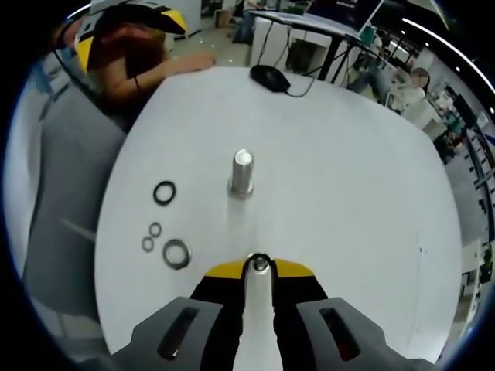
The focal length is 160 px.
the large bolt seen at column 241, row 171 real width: 2 cm
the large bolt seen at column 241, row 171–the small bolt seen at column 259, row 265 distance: 9 cm
